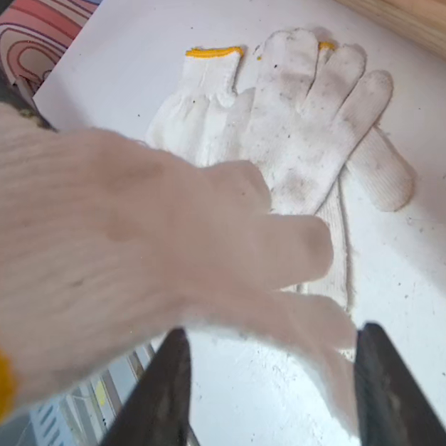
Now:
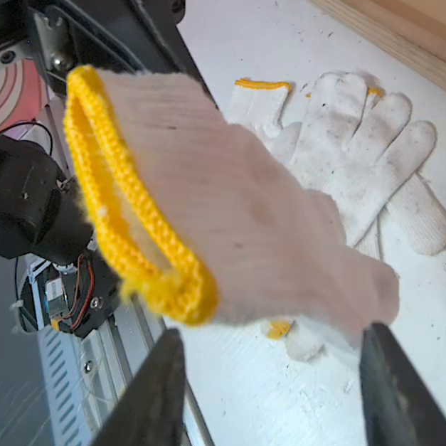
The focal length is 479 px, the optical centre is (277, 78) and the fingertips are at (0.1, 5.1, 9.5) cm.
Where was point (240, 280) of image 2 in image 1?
[69, 331]
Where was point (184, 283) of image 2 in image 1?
out of view
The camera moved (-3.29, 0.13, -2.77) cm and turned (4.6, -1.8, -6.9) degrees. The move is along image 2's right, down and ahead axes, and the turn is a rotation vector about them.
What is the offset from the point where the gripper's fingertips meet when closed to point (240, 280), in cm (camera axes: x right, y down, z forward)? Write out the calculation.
Same point in image 1: (69, 331)
Lens distortion: small
Without the rotation = (69, 331) rotated by (-4.6, 1.8, 6.9) degrees = (46, 351)
Parallax in x = 46 - 240 = -194 px
Pixels from centre = 46 - 277 = -231 px
Depth = (focal length * move right - pixels from centre * move ahead) / parallax = (479 * (-3.29) - (-231) * (-2.77)) / (-194) = (-1575.91 - 639.87) / (-194) = -2215.78 / (-194) = 11.4 cm
Right of the camera ~ -0.9 cm
Down from the camera ~ 4.5 cm
Offset = (right, down, depth) - fingertips = (-0.9, 4.5, 11.4) - (0.1, 5.1, 9.5) = (-1.0, -0.6, 1.9) cm
Would closing now pinch that exact spot? no
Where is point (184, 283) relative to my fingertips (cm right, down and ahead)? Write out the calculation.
Same point in image 1: out of view, so can't triangulate
Depth by eye ~ 9.3 cm
Right of the camera ~ -1.8 cm
Down from the camera ~ 3.7 cm
Offset = (right, down, depth) - fingertips = (-1.8, 3.7, 9.3) - (0.1, 5.1, 9.5) = (-1.9, -1.4, -0.2) cm
Would closing now pinch that exact spot? maybe
